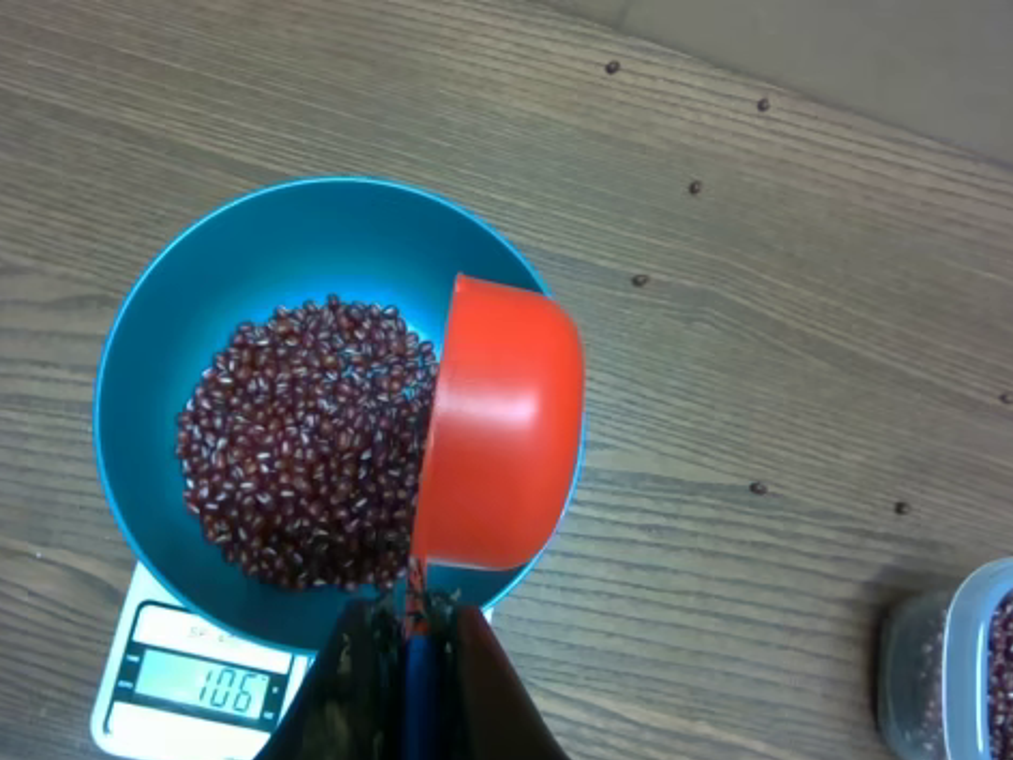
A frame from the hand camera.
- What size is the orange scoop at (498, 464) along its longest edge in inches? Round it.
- 2 inches
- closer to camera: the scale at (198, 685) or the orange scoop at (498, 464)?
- the orange scoop
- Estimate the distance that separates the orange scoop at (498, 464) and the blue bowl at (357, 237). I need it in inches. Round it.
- 7 inches
